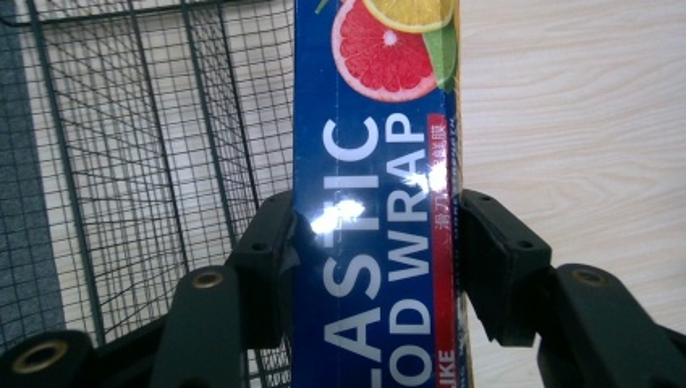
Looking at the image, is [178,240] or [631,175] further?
[631,175]

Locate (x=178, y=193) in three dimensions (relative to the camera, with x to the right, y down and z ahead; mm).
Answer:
(-151, -1, 321)

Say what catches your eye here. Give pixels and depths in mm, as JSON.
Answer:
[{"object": "long blue plastic wrap box", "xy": [376, 201], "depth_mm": 78}]

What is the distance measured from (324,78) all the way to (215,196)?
269 millimetres

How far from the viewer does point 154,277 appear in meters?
0.32

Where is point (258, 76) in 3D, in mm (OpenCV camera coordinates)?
(-81, -112, 333)

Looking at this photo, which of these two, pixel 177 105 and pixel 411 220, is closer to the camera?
pixel 411 220

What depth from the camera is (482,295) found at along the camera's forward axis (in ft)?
0.26

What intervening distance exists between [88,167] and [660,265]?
592 mm

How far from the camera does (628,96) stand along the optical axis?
38.4cm

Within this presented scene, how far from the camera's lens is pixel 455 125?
8.0cm

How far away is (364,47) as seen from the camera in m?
0.08

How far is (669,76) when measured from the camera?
391 mm

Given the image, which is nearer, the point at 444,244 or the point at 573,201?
the point at 444,244

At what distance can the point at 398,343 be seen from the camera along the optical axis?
0.07 m

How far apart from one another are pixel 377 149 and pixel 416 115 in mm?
12

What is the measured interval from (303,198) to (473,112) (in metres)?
0.33

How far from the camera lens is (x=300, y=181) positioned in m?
0.08
